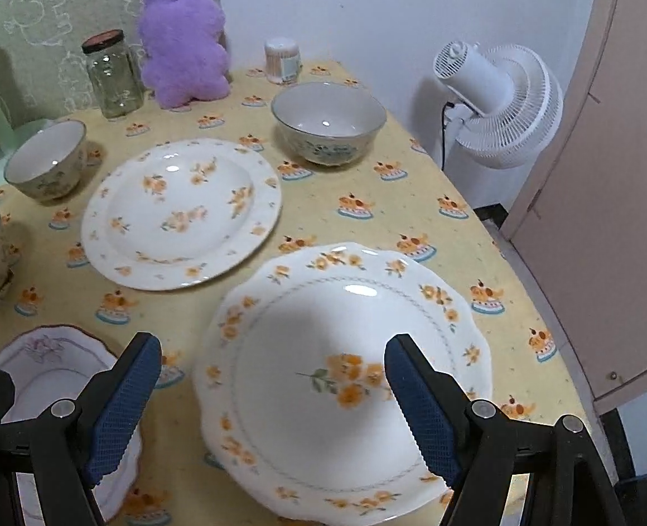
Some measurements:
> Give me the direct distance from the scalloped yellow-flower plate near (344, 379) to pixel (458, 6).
Around 791 mm
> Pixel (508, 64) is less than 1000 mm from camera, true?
Yes
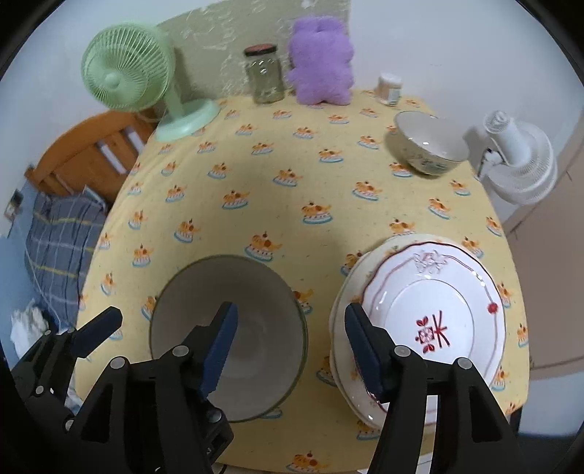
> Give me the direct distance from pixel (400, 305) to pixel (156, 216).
Around 358 mm
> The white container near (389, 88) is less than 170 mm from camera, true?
No
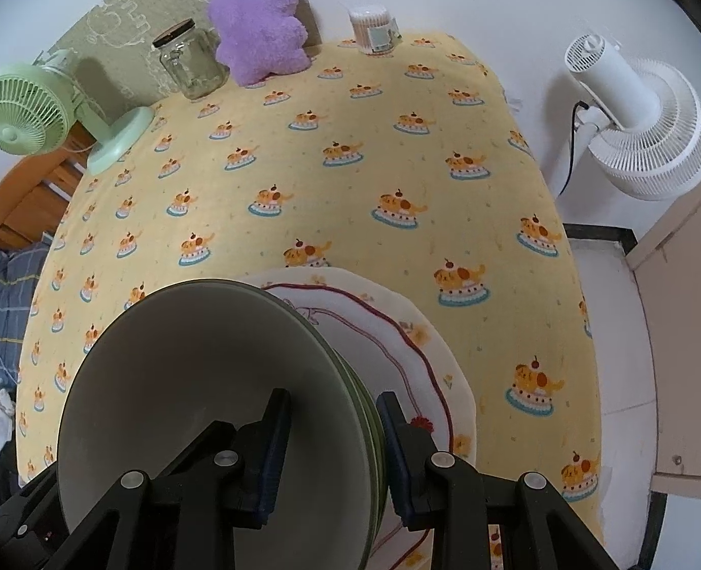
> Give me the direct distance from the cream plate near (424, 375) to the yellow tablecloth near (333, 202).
Around 168 mm
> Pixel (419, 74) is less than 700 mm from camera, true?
Yes
